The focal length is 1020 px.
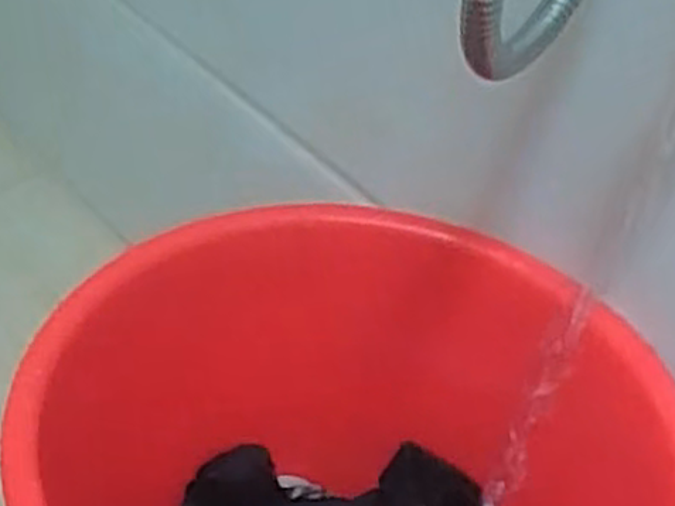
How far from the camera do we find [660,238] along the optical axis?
1.945ft

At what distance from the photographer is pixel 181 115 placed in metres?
1.21

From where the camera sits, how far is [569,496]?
68.6cm

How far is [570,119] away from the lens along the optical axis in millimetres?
694

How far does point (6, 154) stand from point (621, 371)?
79.7cm

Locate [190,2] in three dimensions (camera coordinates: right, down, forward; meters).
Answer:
(-0.154, -0.256, 1.072)

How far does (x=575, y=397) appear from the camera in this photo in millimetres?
657

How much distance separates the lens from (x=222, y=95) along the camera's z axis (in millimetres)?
1170

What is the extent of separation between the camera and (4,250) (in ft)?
3.55

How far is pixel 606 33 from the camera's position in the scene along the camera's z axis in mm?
641

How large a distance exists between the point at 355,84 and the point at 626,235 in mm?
593

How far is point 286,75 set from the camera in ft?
3.72

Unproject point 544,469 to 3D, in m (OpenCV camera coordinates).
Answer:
(0.132, 0.143, 0.693)

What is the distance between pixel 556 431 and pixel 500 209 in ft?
0.53

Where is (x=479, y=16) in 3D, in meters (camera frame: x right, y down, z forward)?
(0.047, -0.081, 0.384)
